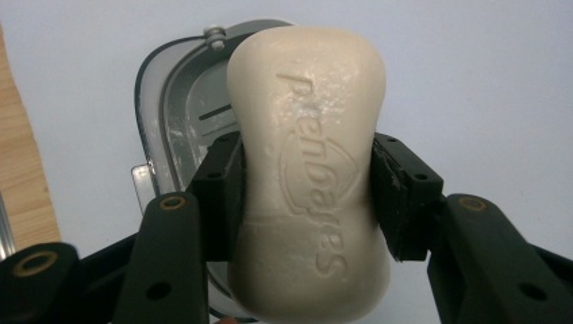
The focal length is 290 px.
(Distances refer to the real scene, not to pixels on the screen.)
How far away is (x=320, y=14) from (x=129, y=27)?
0.383 ft

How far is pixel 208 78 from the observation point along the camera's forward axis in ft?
0.467

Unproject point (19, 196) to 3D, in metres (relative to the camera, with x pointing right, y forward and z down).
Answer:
(-0.163, 0.177, 0.021)

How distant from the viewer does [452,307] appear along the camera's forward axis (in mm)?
68

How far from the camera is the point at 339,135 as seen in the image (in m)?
0.090

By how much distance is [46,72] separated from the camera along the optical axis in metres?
0.171

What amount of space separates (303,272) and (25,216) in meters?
0.187

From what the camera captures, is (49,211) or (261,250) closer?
(261,250)

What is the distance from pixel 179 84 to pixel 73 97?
0.273 feet

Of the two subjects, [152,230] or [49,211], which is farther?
[49,211]

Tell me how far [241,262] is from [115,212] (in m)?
0.111

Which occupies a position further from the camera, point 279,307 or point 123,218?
point 123,218

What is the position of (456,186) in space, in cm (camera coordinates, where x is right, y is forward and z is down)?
(10.0, 17.3, 1.5)

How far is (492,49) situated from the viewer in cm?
18.2

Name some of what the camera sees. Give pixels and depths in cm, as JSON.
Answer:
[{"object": "dish", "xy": [179, 127], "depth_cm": 14.1}]

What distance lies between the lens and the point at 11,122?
180 mm

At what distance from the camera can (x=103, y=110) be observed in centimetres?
17.1

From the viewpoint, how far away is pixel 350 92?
0.091m
